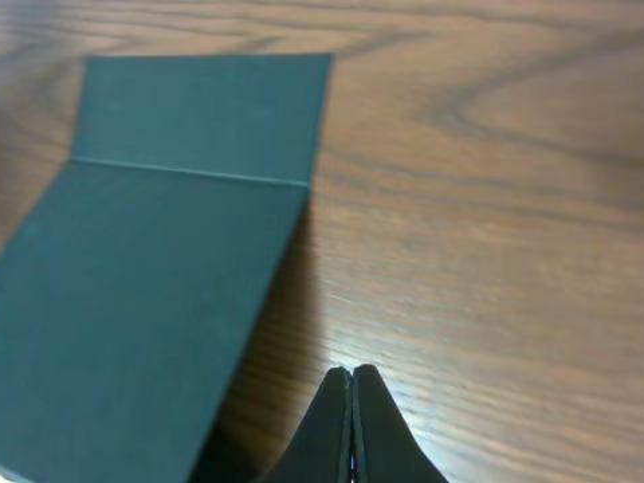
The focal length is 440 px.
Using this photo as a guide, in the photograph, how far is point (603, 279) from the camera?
0.187 meters

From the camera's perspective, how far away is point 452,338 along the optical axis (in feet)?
0.697

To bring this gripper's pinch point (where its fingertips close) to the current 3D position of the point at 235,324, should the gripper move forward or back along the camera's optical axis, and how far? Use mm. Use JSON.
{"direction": "forward", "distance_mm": 124}

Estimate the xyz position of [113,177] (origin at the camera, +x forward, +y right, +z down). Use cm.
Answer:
(30.4, -14.2, -4.4)

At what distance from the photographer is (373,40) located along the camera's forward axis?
0.784 ft

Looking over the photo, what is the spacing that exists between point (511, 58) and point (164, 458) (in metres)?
0.247

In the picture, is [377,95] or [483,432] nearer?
[483,432]

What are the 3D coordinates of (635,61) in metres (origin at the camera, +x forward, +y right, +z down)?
(0.187, 0.142, -0.082)

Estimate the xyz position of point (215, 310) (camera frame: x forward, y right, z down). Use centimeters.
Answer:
(22.6, -5.4, 3.5)

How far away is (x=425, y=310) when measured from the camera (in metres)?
0.218

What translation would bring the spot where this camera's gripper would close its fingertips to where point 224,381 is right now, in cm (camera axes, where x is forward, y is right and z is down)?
(11.0, -5.0, 3.1)

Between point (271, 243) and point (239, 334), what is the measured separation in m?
0.052

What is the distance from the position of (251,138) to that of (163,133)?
2.78 inches

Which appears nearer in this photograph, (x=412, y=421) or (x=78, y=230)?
(x=412, y=421)

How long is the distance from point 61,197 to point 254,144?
14.9cm

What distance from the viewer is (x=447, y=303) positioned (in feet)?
0.704

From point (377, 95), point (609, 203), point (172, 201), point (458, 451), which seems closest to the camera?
point (609, 203)

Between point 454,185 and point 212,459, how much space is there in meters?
0.212

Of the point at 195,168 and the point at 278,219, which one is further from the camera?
the point at 195,168

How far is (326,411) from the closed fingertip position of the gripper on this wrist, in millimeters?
23

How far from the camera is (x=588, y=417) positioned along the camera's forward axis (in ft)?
0.612

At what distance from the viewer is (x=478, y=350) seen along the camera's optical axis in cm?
20.7

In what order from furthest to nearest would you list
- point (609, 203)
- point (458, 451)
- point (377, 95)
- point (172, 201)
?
point (172, 201)
point (377, 95)
point (458, 451)
point (609, 203)

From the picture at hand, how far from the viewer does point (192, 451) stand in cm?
19.2

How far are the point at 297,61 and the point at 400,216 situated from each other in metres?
0.113

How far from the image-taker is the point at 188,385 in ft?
0.685

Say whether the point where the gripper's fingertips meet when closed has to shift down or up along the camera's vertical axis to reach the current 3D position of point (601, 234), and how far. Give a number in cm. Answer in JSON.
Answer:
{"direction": "up", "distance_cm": 3.8}
